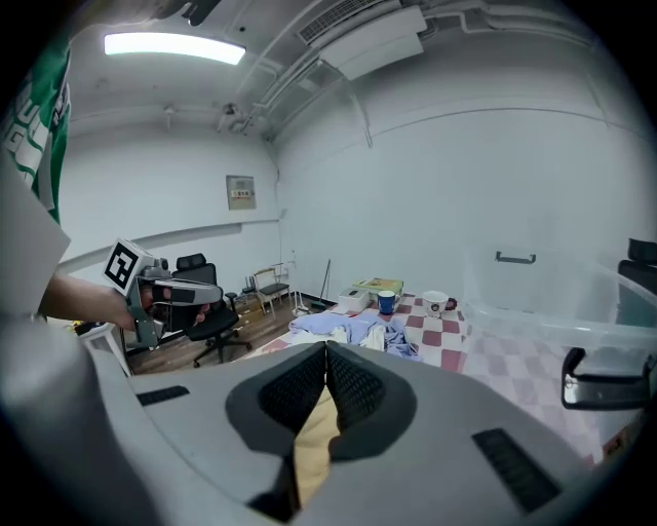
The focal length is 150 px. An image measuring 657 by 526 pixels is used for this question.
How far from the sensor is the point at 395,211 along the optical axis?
4.616ft

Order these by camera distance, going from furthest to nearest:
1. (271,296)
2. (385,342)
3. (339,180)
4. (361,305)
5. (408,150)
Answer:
(271,296)
(339,180)
(408,150)
(361,305)
(385,342)

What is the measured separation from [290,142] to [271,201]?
104.6 centimetres

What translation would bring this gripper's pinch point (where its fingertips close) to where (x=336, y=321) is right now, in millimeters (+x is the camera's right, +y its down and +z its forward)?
(42, 156, 471)

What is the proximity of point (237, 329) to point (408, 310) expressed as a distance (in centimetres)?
214.5

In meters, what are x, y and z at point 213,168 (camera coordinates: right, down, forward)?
(-1.652, -1.418, 1.727)

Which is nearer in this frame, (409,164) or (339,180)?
(409,164)

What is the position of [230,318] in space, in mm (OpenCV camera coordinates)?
(-954, 516, 1348)

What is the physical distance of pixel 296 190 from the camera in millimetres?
2263

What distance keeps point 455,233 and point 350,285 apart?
4.362ft

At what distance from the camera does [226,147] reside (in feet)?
5.844

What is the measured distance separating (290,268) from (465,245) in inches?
99.34

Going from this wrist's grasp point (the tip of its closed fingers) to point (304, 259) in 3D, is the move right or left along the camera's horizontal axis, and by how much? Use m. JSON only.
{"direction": "left", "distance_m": 0.362}

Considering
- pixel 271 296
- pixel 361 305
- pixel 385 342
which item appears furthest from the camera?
pixel 271 296

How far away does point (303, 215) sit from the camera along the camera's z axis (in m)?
2.279

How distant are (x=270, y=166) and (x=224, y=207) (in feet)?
3.621

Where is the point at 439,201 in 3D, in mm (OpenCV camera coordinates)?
(976, -563, 1114)

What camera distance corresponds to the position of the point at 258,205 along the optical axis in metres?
2.335

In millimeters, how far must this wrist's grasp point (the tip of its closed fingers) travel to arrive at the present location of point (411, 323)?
580

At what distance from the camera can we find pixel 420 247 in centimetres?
133.2

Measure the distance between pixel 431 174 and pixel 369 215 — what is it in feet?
2.421

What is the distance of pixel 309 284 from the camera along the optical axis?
2559 mm

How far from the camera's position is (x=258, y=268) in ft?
8.155

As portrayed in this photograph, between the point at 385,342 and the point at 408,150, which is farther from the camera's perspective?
the point at 408,150

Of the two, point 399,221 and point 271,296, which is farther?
point 271,296

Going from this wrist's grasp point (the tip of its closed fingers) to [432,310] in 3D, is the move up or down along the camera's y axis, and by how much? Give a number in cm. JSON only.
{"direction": "down", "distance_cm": 11.9}

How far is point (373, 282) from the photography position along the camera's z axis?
2.757ft
